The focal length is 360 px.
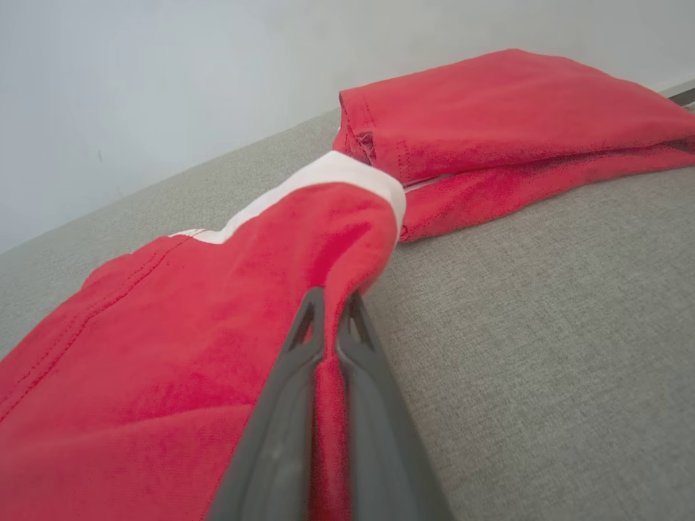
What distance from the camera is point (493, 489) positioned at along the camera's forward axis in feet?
0.40

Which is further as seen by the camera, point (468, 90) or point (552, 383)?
point (468, 90)

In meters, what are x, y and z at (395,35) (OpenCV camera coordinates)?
(0.070, -0.331, 0.517)

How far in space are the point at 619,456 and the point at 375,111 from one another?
213mm

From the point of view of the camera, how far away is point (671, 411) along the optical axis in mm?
123

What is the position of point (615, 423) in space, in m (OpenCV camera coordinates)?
(0.095, 0.058, 0.125)

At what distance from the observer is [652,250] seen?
6.57 inches

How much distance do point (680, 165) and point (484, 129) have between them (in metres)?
0.12

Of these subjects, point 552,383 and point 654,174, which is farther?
point 654,174

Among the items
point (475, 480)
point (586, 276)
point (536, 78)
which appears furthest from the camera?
point (536, 78)

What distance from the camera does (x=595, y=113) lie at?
0.672 ft

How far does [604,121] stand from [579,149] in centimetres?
2.8

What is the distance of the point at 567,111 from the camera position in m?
0.21

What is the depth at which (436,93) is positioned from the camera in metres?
0.24

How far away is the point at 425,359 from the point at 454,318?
2.4 centimetres

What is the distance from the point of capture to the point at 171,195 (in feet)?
0.91

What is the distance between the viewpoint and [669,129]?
196 millimetres

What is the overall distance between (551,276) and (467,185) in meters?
0.06

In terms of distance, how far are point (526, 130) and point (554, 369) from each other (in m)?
0.13

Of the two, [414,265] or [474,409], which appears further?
[414,265]

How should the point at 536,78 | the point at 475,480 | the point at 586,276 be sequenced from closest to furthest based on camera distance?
1. the point at 475,480
2. the point at 586,276
3. the point at 536,78

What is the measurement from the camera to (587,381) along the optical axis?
13.5cm

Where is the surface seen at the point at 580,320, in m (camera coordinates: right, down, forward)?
(0.099, 0.026, 0.151)
